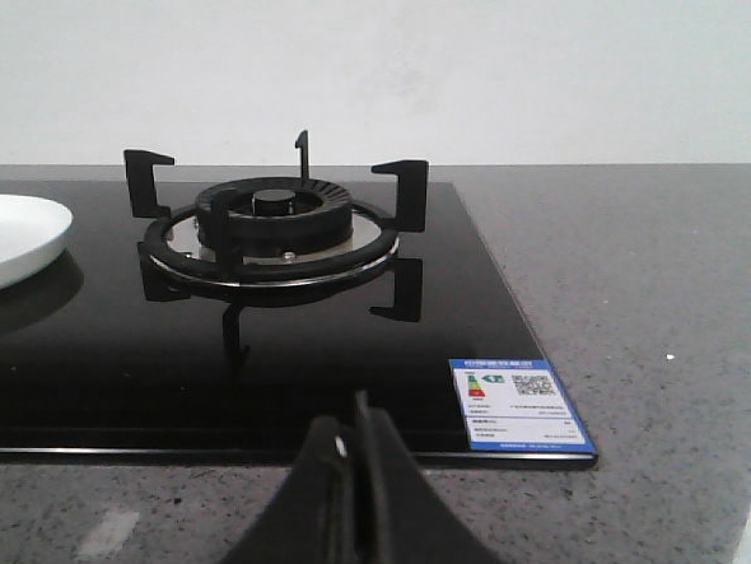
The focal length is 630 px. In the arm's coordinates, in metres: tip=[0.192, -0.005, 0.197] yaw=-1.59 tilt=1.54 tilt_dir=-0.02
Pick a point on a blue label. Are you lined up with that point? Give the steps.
Blue label: at (518, 404)
Spot straight below the gripper: below the image
Gap right in the image: about 0.069 m
Gap up in the image: about 0.131 m
Image right, in the arm's axes = (cos(yaw), sin(yaw)) = (cos(-1.59), sin(-1.59)) = (-0.019, -1.000)
Image up, in the arm's axes = (-sin(yaw), cos(yaw)) = (1.000, -0.019)
Move = gap right * image right + gap up * image up = 0.069 * (-0.019, -1.000) + 0.131 * (1.000, -0.019) = (0.130, -0.071) m
Target = tip + move = (0.192, -0.005) + (0.130, -0.071) = (0.322, -0.076) m
Length of the move = sqrt(0.130^2 + (-0.071)^2) = 0.148 m
Lined up (within 0.02 m)? 0.148 >= 0.02, so no
